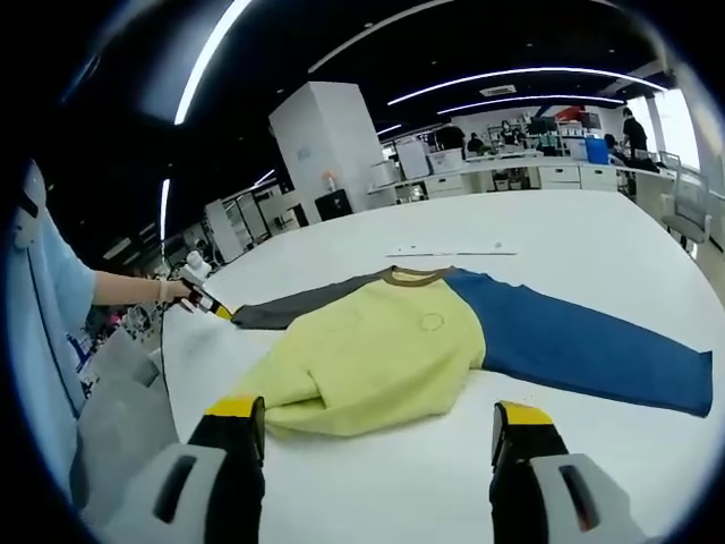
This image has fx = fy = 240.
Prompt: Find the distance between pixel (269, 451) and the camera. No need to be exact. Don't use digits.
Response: Twenty centimetres.

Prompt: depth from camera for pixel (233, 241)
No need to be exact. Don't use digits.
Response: Five hundred thirty-two centimetres.

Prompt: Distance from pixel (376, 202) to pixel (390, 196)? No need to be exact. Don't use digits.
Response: Twenty-six centimetres.

